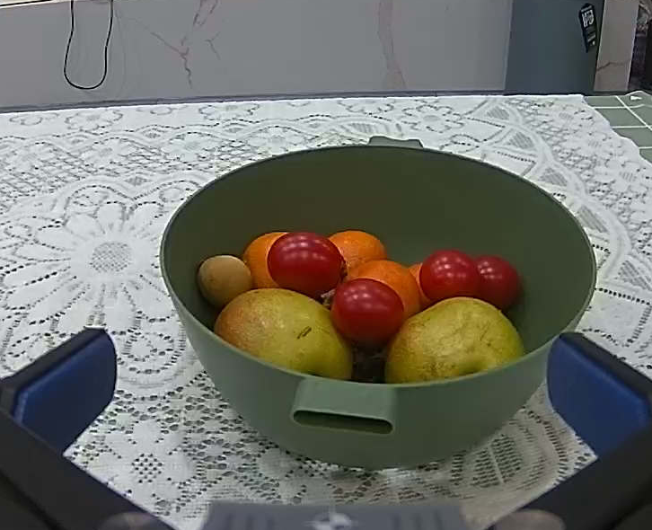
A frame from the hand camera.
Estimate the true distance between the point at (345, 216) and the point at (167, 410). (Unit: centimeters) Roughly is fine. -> 15 cm
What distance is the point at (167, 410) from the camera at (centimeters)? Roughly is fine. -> 32 cm
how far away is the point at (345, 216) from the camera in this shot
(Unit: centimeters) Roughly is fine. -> 39 cm
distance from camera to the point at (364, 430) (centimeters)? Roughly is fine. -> 23 cm
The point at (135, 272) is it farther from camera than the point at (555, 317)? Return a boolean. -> True
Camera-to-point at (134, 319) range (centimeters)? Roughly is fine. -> 38 cm
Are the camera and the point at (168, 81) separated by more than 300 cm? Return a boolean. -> False
